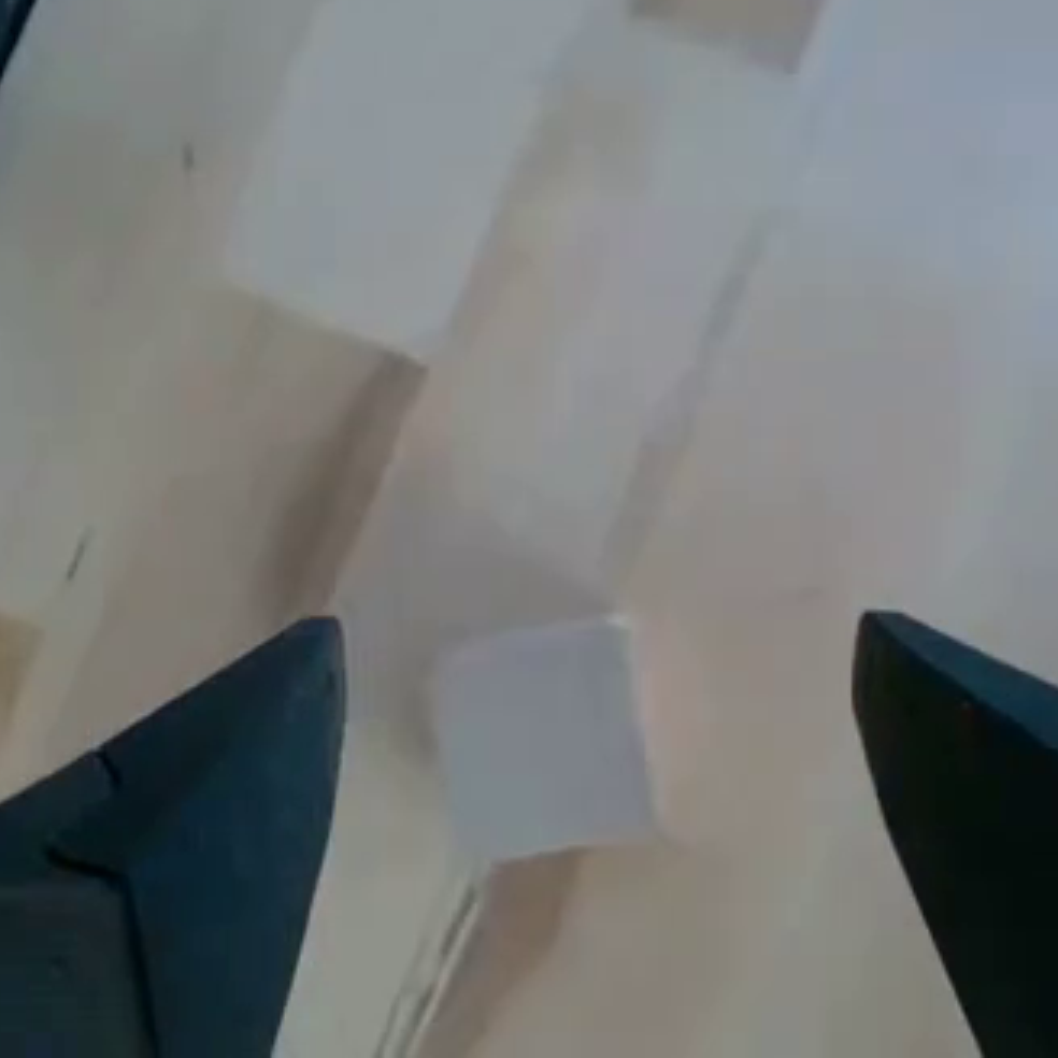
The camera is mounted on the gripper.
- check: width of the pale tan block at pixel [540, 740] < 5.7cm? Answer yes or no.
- yes
